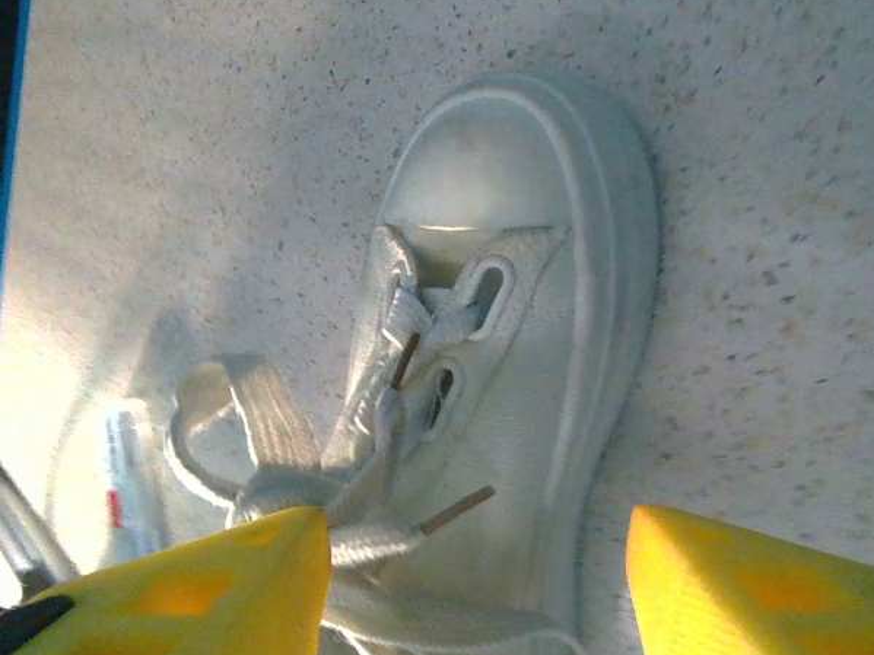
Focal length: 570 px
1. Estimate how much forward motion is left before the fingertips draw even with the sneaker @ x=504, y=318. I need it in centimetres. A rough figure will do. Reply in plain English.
Close to 7 cm.
